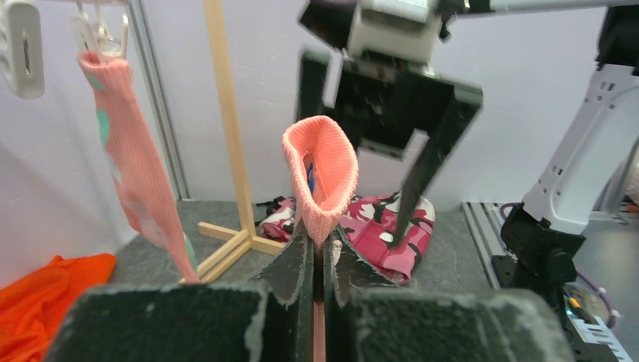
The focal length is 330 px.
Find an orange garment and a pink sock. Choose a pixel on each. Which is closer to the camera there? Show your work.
Orange garment: pixel (36, 299), depth ≈ 49.3 cm
Pink sock: pixel (316, 143), depth ≈ 15.9 cm
Compare the depths: 15.9 < 49.3
Closer to the camera: pink sock
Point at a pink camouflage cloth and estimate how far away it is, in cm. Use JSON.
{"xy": [369, 219], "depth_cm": 65.1}
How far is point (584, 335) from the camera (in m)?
0.432
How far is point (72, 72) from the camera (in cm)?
58.5
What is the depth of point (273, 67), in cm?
71.6
